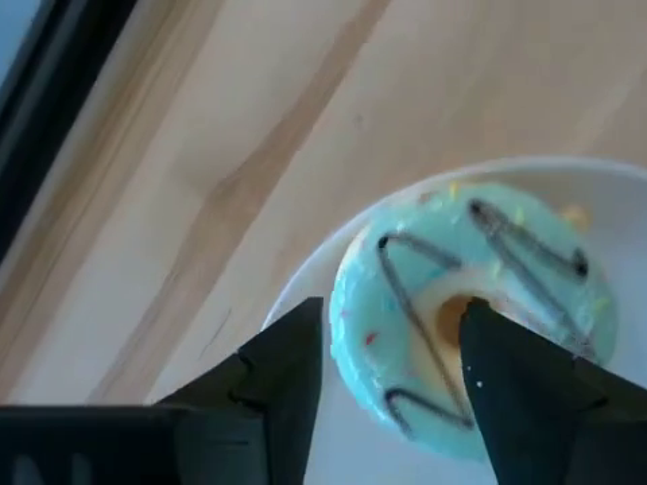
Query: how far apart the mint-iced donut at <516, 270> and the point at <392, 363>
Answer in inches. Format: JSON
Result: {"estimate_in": 1.5}
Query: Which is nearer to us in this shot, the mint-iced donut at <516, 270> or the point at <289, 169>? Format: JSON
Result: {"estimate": "mint-iced donut at <516, 270>"}
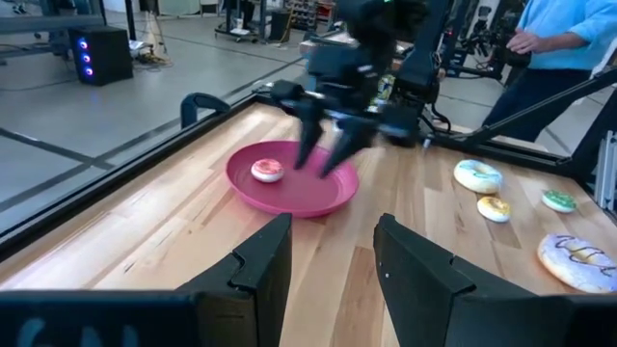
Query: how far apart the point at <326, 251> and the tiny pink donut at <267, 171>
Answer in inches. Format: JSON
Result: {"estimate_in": 6.5}
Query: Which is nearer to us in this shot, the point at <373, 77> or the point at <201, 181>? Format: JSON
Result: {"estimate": "point at <373, 77>"}
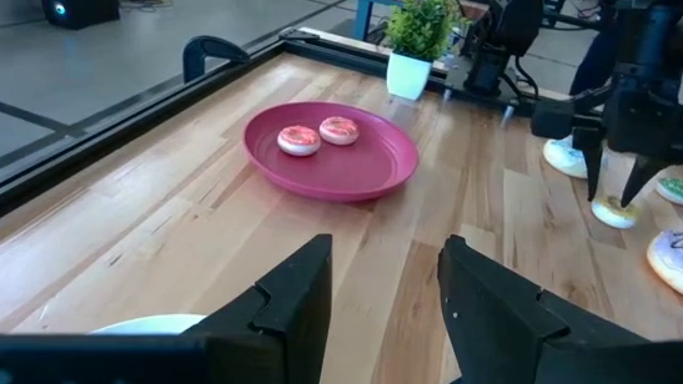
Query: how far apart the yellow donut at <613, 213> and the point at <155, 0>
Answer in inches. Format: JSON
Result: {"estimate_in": 190.2}
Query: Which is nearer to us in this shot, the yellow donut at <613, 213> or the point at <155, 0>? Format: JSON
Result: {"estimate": "yellow donut at <613, 213>"}
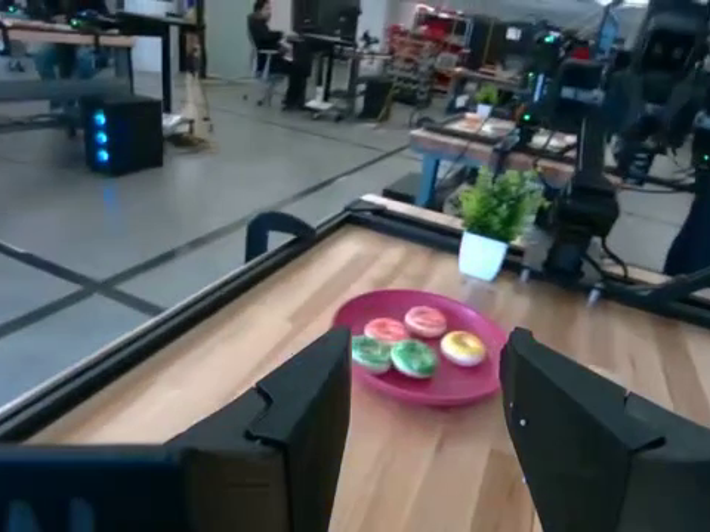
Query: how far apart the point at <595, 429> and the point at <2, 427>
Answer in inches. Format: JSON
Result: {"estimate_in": 16.7}
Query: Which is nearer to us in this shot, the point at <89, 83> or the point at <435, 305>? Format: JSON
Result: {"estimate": "point at <435, 305>"}
